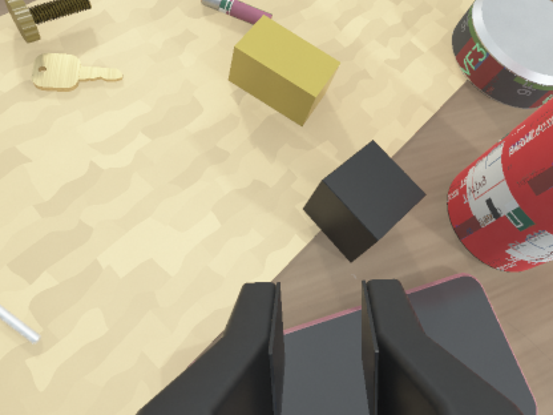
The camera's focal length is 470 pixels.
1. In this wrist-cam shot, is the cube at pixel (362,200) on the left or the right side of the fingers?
right
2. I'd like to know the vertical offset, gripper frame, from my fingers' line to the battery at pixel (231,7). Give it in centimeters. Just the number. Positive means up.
7.0
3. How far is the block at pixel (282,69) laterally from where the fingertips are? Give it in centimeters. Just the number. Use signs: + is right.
-1.8
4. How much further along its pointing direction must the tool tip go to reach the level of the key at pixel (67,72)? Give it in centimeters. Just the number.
14.9
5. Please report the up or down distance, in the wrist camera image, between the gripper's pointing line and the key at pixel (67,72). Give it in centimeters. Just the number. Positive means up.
3.9
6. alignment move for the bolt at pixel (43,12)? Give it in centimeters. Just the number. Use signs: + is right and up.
(-14.4, 6.8)
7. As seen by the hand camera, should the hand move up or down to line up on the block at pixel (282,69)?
up
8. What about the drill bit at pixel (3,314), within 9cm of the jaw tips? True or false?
false
